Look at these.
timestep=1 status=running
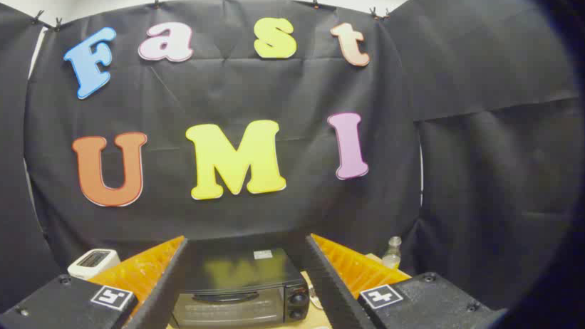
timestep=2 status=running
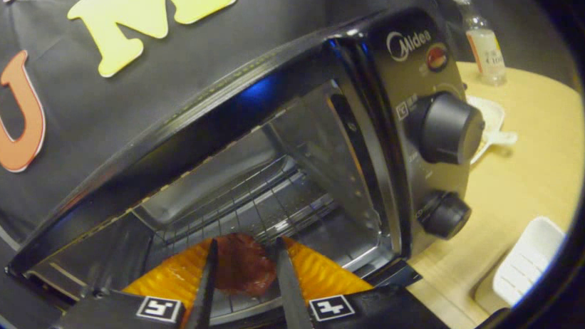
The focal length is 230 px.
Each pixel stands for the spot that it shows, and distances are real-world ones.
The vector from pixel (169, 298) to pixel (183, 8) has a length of 55.2 cm.
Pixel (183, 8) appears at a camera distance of 33.6 cm.
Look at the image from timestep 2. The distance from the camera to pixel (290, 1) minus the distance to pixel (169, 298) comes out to 33.4 cm.
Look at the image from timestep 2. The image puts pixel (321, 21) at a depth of 44.5 cm.
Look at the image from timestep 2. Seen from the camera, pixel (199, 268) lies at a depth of 10.5 cm.
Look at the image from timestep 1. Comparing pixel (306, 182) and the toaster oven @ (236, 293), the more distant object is pixel (306, 182).
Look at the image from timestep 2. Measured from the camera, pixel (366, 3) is 46.7 cm away.
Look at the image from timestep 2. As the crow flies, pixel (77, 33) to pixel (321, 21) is 59.4 cm.
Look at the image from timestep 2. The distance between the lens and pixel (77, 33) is 24.8 cm.
